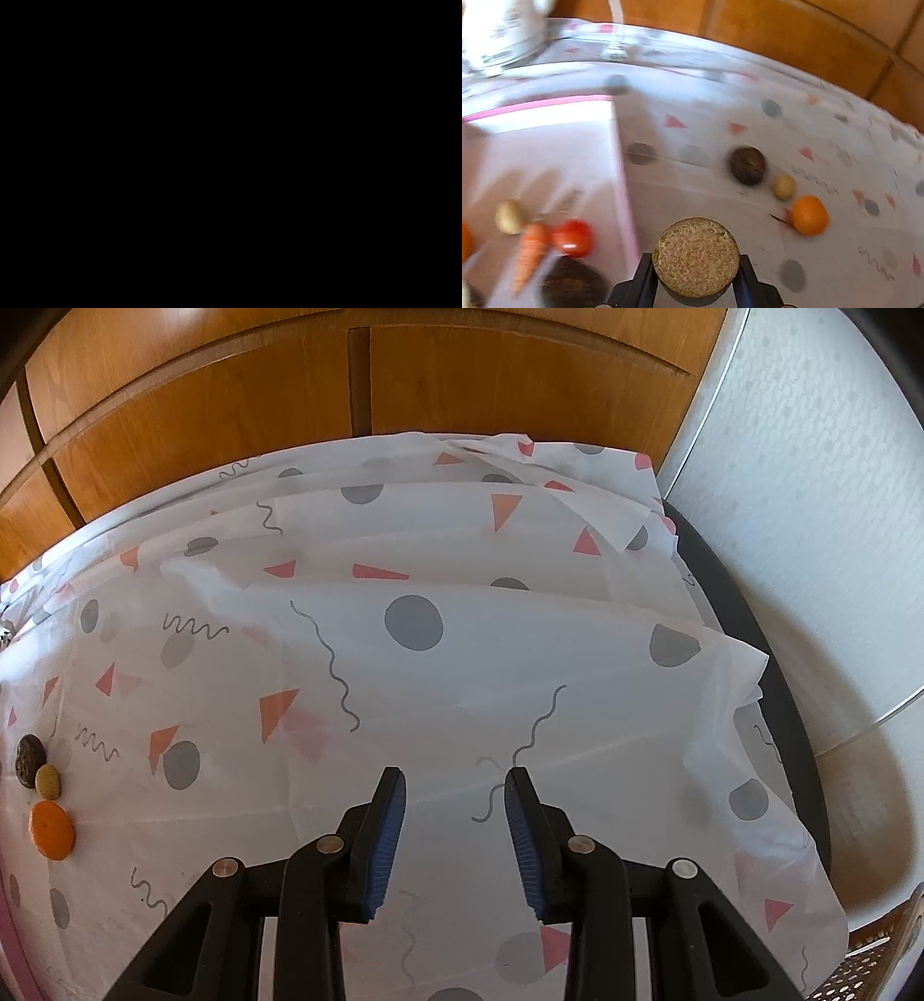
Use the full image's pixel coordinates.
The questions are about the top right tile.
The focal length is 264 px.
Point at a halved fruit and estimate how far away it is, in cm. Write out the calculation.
Location: (695, 262)
Edge pixels: (674, 223), (720, 297)
Size in the image = sqrt((720 - 674)^2 + (297 - 223)^2) = 87 px
Actual size ≈ 3.6 cm
Depth = focal length * actual size / size in the image = 264 * 3.6 / 87 = 10.9 cm
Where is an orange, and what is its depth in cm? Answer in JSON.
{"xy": [810, 215], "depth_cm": 22.8}
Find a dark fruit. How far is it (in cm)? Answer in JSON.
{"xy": [748, 165], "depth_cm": 25.7}
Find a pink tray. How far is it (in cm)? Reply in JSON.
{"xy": [623, 201], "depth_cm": 18.4}
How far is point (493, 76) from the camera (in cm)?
29.4
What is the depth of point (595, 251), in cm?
18.4
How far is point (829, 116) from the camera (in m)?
0.378
